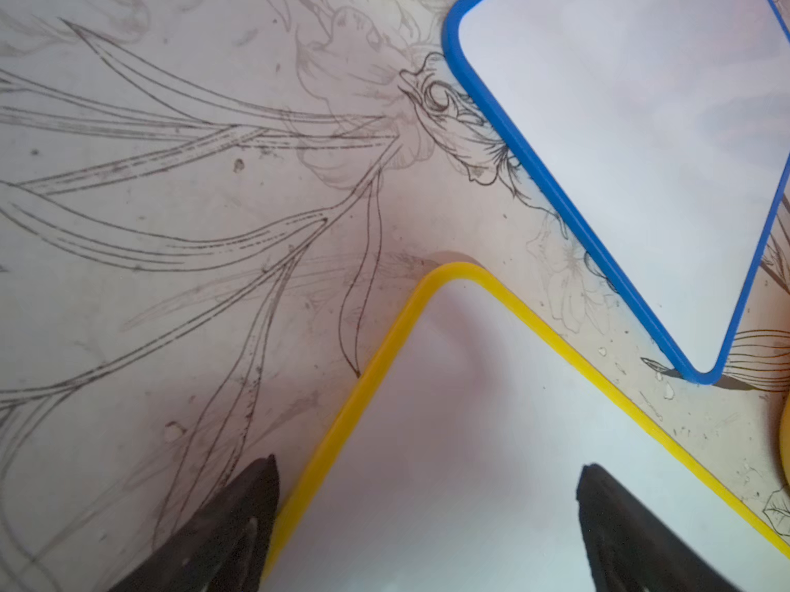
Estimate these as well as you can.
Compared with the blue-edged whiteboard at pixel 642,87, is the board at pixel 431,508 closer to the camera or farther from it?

Closer.

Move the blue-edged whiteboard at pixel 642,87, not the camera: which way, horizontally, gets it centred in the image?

Left.

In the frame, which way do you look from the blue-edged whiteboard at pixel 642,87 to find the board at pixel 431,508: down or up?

Down.

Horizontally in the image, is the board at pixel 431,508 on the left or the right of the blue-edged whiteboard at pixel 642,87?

Left.

